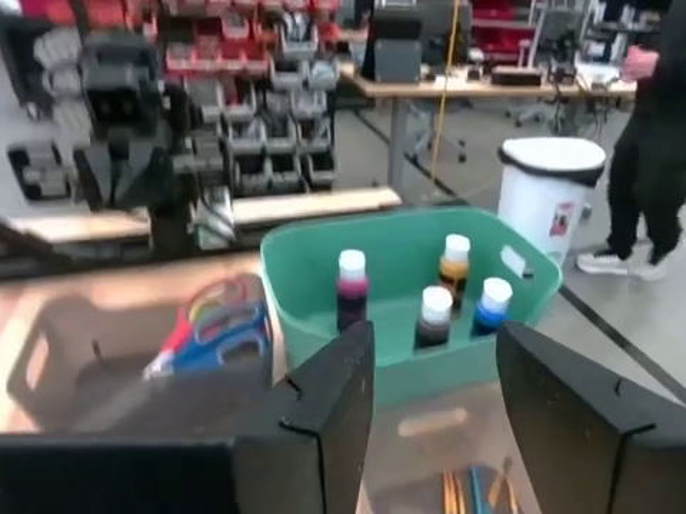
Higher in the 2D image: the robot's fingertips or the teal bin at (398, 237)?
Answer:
The teal bin at (398, 237).
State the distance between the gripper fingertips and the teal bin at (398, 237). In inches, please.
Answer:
16.9 inches.
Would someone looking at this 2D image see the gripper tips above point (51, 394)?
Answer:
Yes.
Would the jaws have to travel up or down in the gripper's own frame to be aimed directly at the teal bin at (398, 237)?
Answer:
Down.
